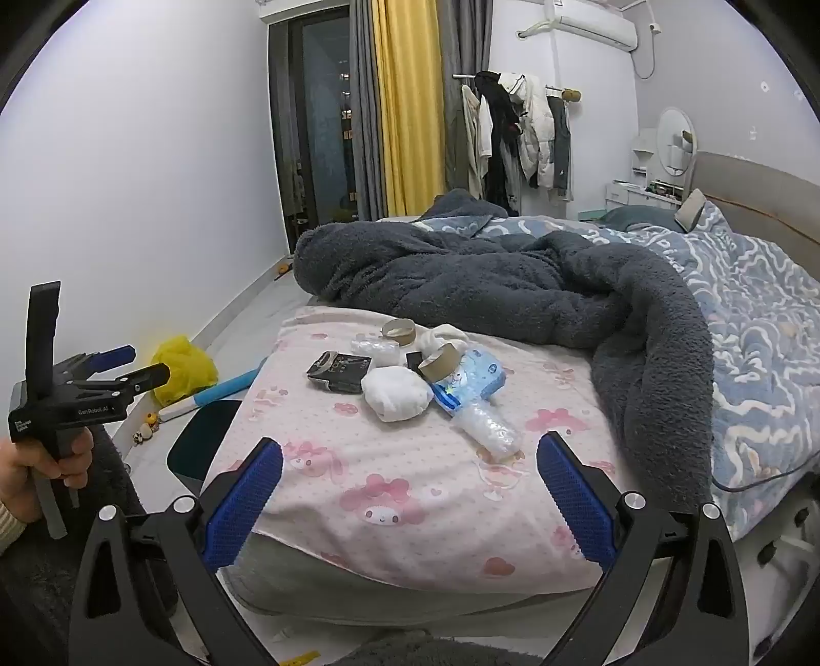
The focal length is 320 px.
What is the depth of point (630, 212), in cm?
115.6
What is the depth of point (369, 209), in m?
2.050
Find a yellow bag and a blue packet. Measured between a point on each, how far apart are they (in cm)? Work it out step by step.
Yellow bag: pixel (192, 366), depth ≈ 103.3 cm
Blue packet: pixel (479, 375), depth ≈ 33.0 cm
Gap in the image plane ≈ 93.2 cm
Depth gap = 103.3 - 33.0 = 70.3 cm
Total distance = √(gap in the image plane² + depth gap²) = √(93.2² + 70.3²) = 116.7 cm
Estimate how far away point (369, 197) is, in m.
1.999
